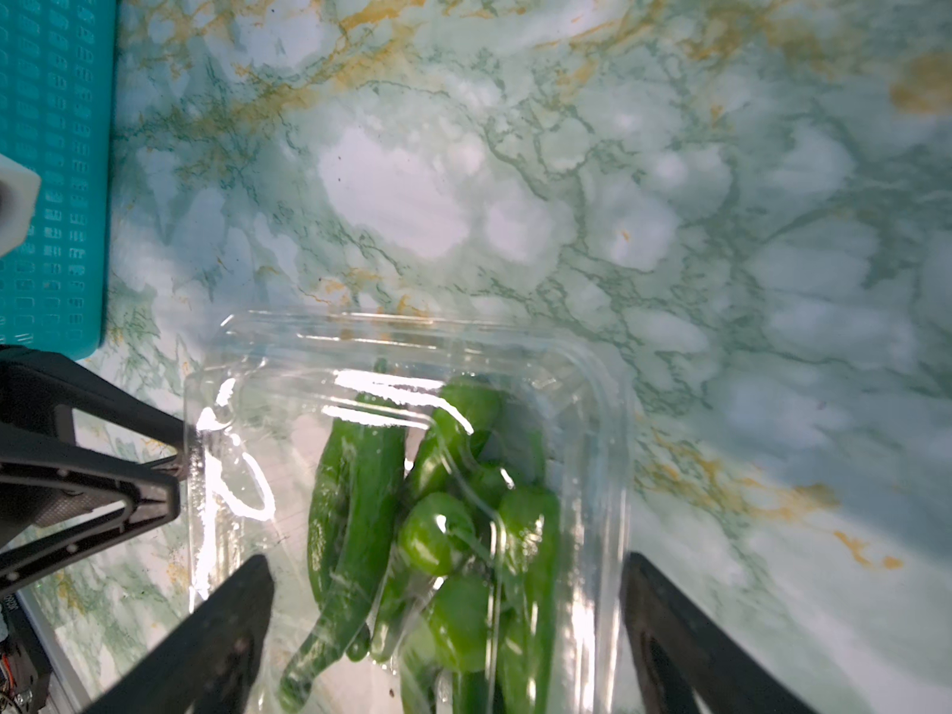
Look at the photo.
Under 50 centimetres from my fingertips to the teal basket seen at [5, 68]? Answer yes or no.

yes

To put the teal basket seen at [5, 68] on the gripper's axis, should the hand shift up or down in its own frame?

up

